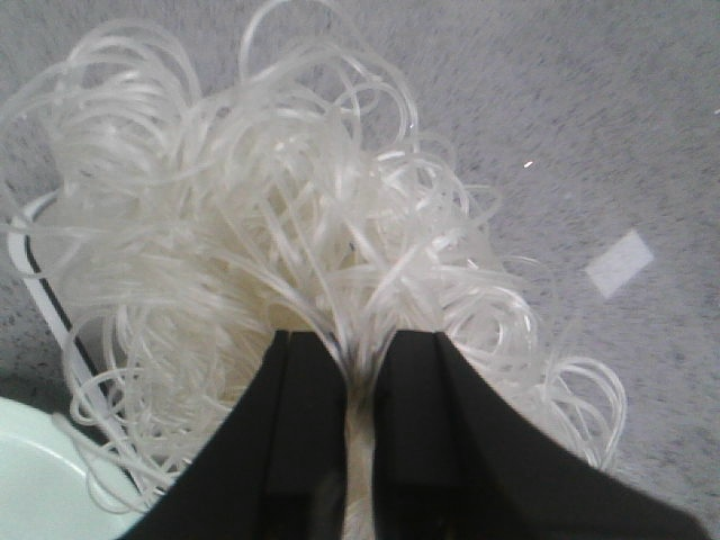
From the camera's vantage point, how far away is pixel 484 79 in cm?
36.0

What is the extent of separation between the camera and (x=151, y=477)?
19.4cm

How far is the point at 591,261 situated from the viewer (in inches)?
13.25

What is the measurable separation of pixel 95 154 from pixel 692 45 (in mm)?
451

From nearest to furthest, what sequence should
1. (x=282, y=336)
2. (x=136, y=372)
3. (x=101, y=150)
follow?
1. (x=282, y=336)
2. (x=136, y=372)
3. (x=101, y=150)

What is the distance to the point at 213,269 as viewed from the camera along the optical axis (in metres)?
0.14

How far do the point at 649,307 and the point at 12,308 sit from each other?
0.34m

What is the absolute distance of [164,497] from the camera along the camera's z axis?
2.67 inches

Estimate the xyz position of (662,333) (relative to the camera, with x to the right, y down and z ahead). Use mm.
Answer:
(181, 53, 335)

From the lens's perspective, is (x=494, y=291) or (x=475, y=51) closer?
(x=494, y=291)

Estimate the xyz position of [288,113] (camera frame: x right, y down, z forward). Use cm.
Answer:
(-1.8, -3.4, 14.0)

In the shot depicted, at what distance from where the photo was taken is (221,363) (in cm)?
14.2

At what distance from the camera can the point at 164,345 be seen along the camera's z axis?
0.15m

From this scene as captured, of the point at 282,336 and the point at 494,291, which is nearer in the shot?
the point at 282,336

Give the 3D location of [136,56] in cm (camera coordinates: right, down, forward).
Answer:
(-12.0, -10.1, 29.7)

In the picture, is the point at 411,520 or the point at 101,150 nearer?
the point at 411,520

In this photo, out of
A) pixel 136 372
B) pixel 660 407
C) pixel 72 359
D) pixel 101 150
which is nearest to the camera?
pixel 136 372

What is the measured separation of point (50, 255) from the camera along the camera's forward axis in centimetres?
23.7

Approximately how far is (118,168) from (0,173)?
0.388 feet

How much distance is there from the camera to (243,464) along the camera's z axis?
0.07m

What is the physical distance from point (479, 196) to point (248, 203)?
21.6 cm

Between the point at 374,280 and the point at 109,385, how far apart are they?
0.491ft

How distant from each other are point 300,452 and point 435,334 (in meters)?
0.04
